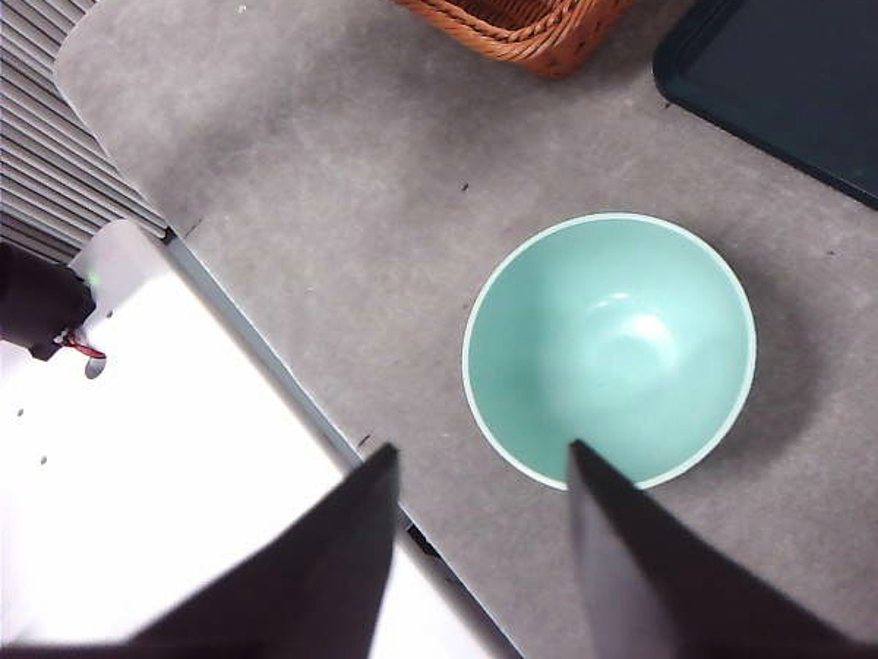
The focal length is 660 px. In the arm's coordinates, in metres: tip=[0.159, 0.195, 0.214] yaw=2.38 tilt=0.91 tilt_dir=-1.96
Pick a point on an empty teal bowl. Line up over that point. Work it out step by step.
Empty teal bowl: at (610, 346)
Where the gripper would land: (667, 559)
Error right in the image ≈ -0.015 m
Error up in the image ≈ 0.097 m
Image right, in the arm's axes = (cos(yaw), sin(yaw)) = (cos(2.38), sin(2.38)) = (-0.724, 0.690)
Image up, in the arm's axes = (-sin(yaw), cos(yaw)) = (-0.690, -0.724)
Move = error right × image right + error up × image up = -0.015 × (-0.724, 0.690) + 0.097 × (-0.690, -0.724) = (-0.056, -0.081) m
Goal = tip + move = (0.159, 0.195) + (-0.056, -0.081) = (0.103, 0.114) m
Length of the move = √((-0.056)² + (-0.081)²) = 0.098 m
Lined up to begin with (within 0.02 m)? 0.098 ≥ 0.02, so no
